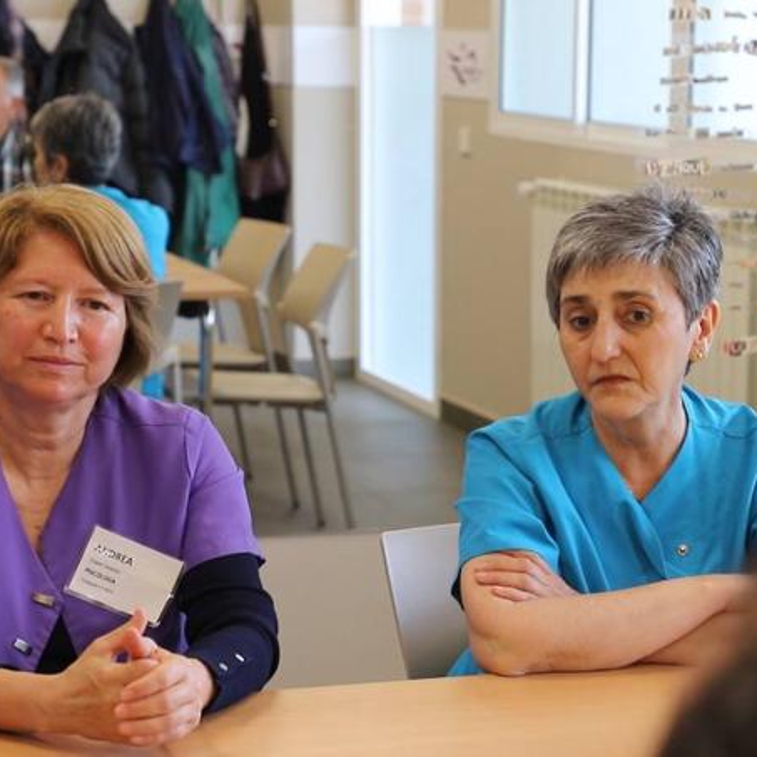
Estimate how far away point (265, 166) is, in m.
8.17
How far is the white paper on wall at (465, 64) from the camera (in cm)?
691.0
